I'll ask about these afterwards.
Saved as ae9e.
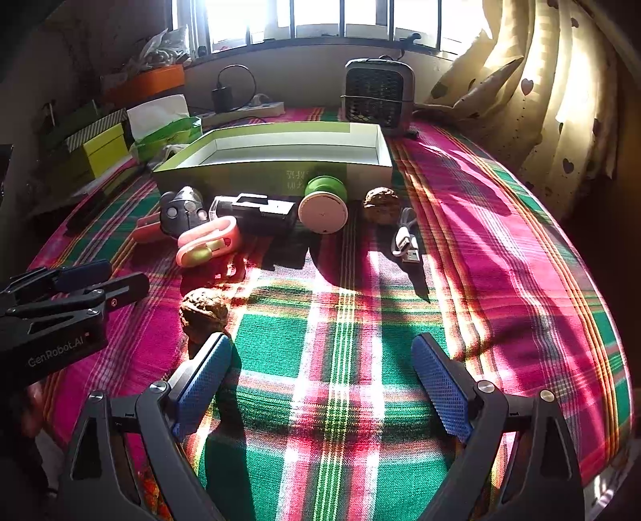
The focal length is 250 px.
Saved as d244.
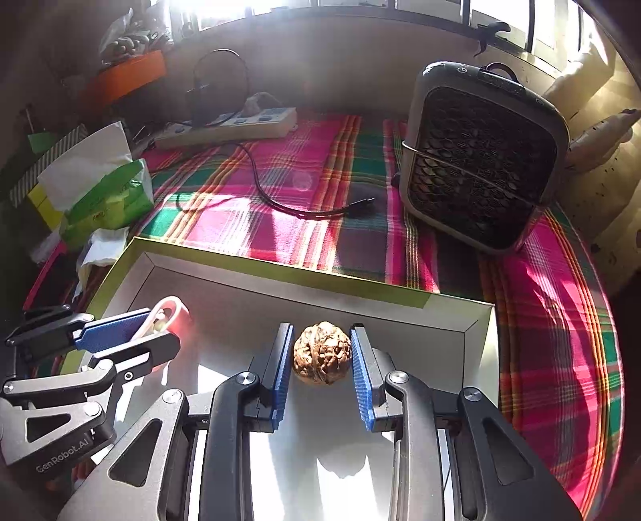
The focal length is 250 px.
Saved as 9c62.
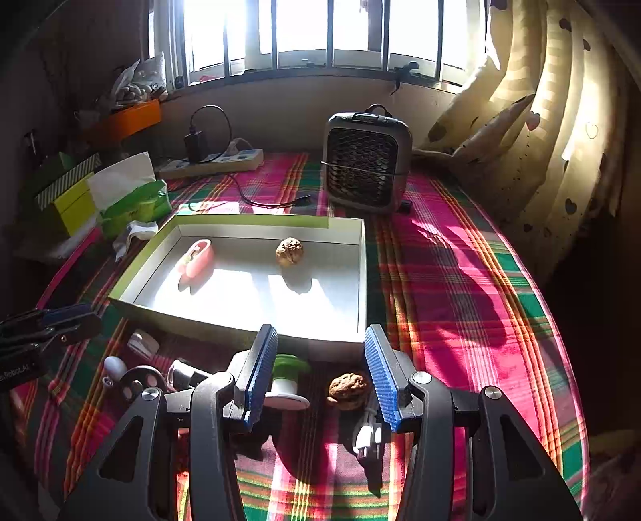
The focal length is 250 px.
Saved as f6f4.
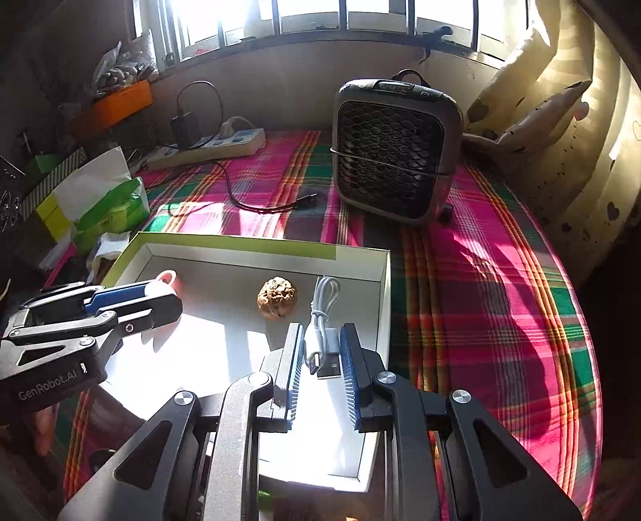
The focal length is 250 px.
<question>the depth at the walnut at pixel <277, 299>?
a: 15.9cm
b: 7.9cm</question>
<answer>a: 15.9cm</answer>
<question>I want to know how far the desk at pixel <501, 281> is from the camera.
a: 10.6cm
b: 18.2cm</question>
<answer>b: 18.2cm</answer>
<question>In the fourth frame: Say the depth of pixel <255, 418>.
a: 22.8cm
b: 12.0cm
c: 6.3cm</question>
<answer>c: 6.3cm</answer>
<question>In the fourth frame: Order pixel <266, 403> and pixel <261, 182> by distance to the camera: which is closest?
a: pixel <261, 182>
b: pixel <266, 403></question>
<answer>b: pixel <266, 403></answer>
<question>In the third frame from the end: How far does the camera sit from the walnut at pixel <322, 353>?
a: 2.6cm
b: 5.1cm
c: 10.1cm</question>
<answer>c: 10.1cm</answer>
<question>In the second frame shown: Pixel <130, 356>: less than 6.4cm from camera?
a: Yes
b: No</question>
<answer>b: No</answer>
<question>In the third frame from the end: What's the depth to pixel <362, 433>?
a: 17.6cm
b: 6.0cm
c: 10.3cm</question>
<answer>c: 10.3cm</answer>
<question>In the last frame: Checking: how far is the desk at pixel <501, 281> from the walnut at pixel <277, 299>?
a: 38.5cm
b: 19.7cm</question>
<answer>b: 19.7cm</answer>
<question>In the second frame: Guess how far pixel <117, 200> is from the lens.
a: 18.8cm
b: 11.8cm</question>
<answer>a: 18.8cm</answer>
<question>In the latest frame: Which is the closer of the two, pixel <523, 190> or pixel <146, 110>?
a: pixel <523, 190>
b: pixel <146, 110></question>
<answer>a: pixel <523, 190></answer>
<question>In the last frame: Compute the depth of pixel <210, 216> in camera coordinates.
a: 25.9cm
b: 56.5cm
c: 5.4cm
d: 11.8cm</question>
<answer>a: 25.9cm</answer>
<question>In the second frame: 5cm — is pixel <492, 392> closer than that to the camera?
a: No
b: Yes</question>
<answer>a: No</answer>
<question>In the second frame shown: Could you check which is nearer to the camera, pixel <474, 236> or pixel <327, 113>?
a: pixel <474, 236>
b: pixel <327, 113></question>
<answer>a: pixel <474, 236></answer>
